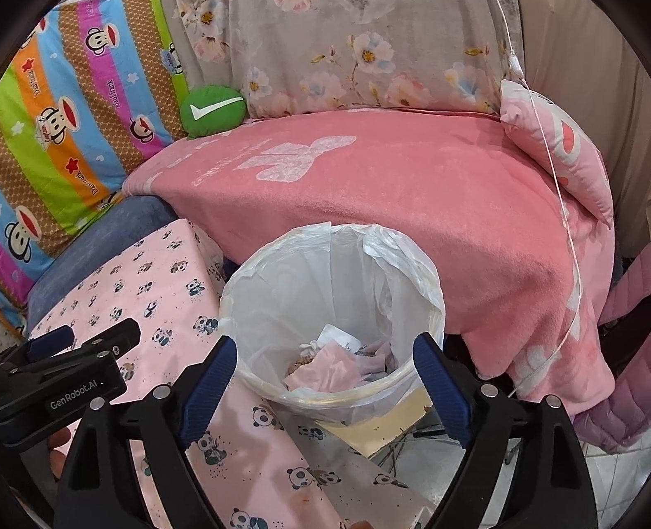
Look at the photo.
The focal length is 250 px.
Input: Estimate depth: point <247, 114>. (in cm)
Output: 112.2cm
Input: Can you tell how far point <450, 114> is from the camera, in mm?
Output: 684mm
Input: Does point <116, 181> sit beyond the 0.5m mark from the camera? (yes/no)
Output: Yes
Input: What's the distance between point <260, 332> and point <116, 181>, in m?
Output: 1.097m
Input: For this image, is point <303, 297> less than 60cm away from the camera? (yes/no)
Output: Yes
